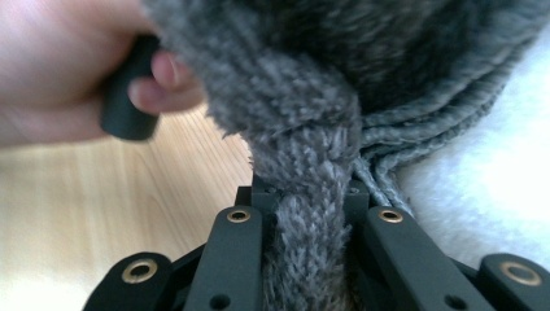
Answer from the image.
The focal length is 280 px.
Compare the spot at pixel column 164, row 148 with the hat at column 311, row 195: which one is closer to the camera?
I'd say the hat at column 311, row 195.

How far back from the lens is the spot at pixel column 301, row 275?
Around 7.5 centimeters.

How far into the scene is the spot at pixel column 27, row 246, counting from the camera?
Roughly 19.1 centimeters.

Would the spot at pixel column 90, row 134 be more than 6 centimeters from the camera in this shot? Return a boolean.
True

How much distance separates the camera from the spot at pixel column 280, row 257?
The camera is 7.7 centimeters from the spot at pixel column 280, row 257.

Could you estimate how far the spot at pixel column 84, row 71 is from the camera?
Roughly 10.7 centimeters.

